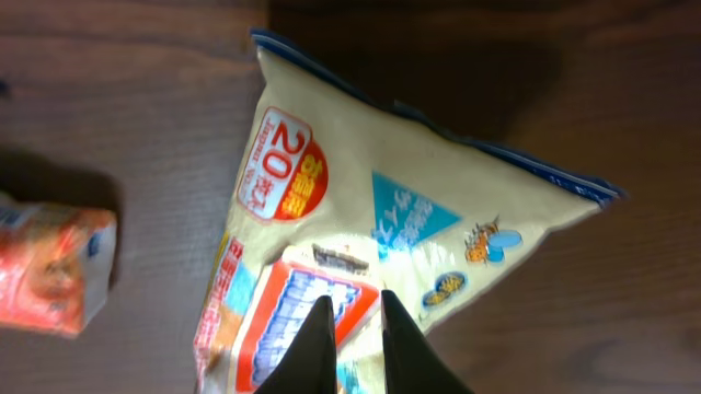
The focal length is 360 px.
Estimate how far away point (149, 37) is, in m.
0.144
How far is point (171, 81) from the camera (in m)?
0.151
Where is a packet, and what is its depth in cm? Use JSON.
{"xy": [57, 236], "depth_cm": 14.1}
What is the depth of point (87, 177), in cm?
16.1
